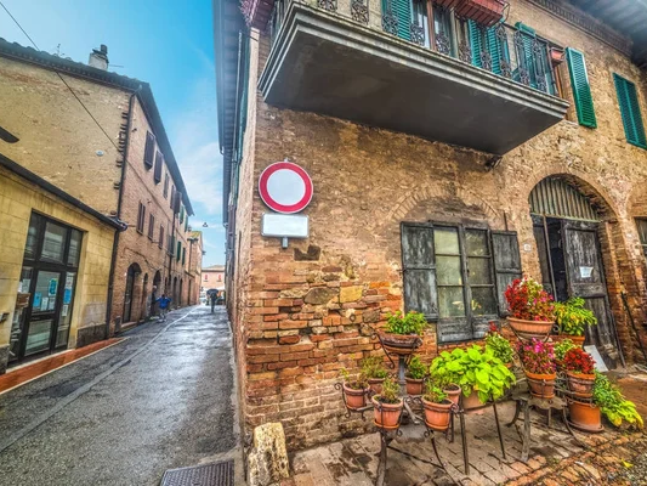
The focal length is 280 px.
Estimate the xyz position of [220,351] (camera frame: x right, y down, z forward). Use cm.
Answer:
(-268, 285, 761)

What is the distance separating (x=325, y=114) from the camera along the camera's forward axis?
3816 mm

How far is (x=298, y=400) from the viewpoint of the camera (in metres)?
3.08

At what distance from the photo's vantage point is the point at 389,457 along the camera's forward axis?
2731 mm

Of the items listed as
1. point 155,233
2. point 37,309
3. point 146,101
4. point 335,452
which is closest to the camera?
point 335,452

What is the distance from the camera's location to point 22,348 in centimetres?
634

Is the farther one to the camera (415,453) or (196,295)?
(196,295)

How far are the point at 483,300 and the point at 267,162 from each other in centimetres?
373

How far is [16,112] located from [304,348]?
41.2 feet

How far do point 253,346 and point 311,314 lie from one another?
710mm

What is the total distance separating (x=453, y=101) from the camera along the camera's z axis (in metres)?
3.63

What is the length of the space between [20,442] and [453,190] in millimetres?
6253

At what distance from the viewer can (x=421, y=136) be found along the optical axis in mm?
4339

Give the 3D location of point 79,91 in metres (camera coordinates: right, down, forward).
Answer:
(-8.59, -5.35, 10.53)

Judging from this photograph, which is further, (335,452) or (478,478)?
(335,452)

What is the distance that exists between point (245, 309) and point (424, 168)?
322cm

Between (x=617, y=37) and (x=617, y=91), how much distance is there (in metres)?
1.60

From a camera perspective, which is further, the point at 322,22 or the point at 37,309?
the point at 37,309

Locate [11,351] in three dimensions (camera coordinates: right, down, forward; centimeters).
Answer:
(-623, 218, 604)

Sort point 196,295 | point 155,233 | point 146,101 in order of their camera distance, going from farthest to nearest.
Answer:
point 196,295 > point 155,233 > point 146,101

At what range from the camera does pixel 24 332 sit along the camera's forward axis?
6.38 m

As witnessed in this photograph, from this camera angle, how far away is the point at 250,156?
3825 mm

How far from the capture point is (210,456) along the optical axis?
2.99 m
